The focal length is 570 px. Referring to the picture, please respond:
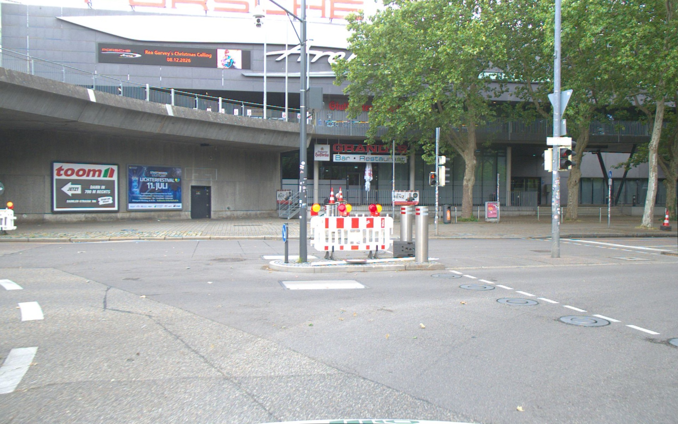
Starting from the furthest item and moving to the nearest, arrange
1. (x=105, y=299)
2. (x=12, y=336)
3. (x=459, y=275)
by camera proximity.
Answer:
(x=459, y=275)
(x=105, y=299)
(x=12, y=336)

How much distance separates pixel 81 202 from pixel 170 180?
5.68 m

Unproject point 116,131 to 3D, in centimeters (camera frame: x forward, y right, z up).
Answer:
(3116, -1247, 401)

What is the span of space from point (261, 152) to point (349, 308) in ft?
113

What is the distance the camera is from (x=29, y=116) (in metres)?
26.1

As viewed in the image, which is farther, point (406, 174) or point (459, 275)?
point (406, 174)

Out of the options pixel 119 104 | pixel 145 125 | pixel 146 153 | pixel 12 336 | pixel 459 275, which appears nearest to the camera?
pixel 12 336

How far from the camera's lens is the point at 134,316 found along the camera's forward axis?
25.2 feet

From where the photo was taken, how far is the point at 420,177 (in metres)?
45.8

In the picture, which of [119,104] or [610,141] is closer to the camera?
[119,104]

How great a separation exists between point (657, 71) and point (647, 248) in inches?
384

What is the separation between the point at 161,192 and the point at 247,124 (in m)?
6.99

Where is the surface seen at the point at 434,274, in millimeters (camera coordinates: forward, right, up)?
(12699, 2013, -1386)

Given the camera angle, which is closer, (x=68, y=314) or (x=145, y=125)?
(x=68, y=314)

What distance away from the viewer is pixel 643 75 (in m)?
25.6

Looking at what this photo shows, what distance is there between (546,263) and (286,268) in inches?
263

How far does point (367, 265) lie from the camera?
13076 mm

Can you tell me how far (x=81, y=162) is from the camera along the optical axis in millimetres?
32768

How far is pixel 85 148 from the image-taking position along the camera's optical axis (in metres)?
32.9

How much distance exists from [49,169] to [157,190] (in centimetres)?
644

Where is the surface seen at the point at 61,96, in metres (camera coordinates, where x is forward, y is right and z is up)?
(26.11, -12.96, 4.86)

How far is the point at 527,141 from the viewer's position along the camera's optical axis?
4432 cm

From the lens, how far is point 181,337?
6.58 metres
